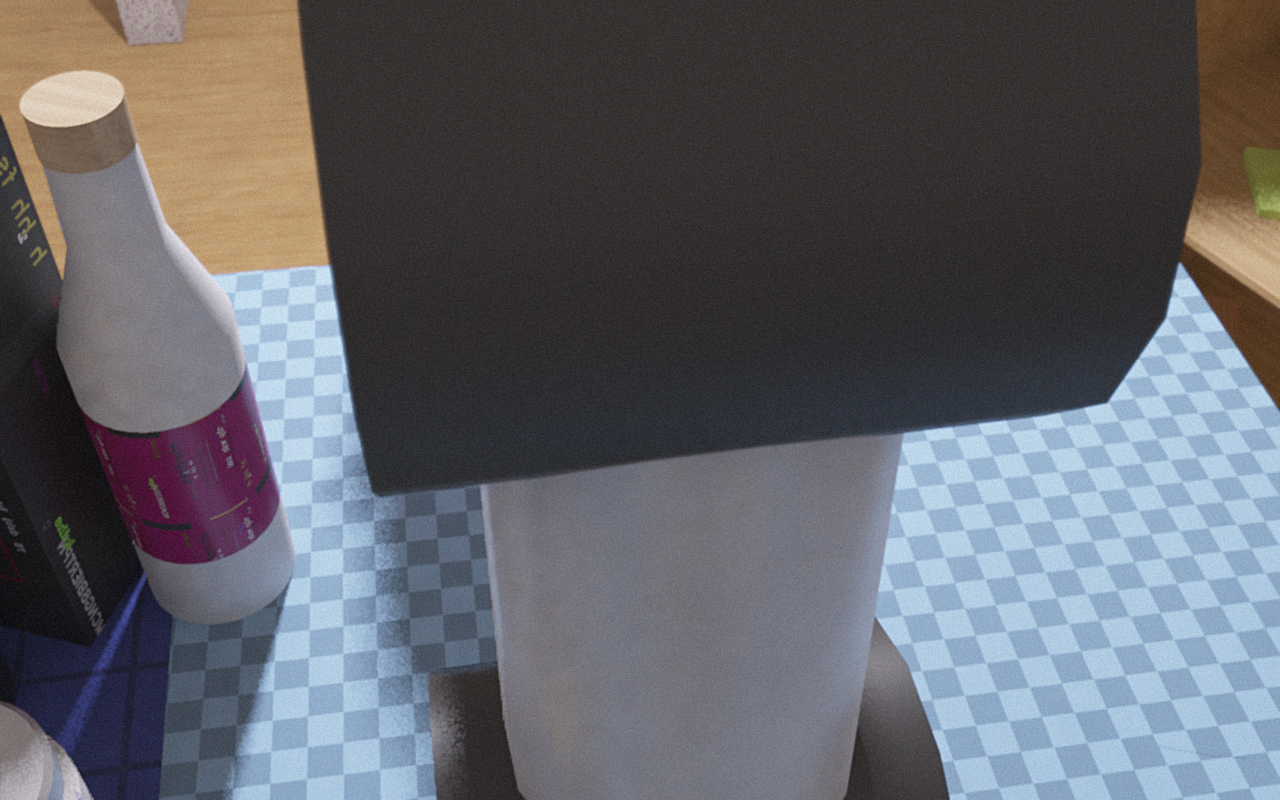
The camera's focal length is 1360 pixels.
Depth reading at point (293, 715)?

21 in, roughly.

I'd like the distance from the camera to the bottle at (157, 366).

Depth: 18 in.

Give me the difference in range between point (238, 318) and point (914, 328), the first being farther.

It's 20 in farther away.

I'm trying to tell which is farther from the camera, point (109, 423) or point (474, 520).

It would be point (474, 520).

